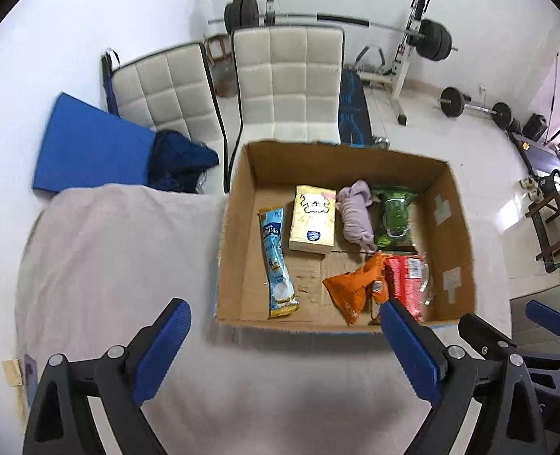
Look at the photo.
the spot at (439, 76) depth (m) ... 1.57
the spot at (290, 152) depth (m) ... 0.37
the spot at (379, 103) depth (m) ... 1.66
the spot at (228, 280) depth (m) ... 0.31
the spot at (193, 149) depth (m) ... 0.86
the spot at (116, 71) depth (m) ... 0.62
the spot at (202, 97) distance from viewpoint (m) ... 0.79
